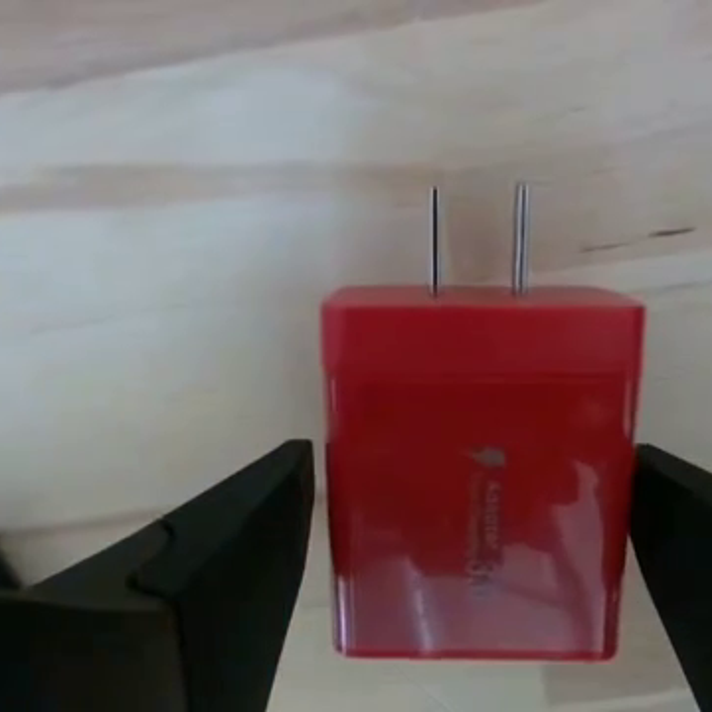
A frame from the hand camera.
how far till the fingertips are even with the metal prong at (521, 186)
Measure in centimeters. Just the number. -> 2.3
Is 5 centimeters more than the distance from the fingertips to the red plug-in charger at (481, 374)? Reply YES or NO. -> YES
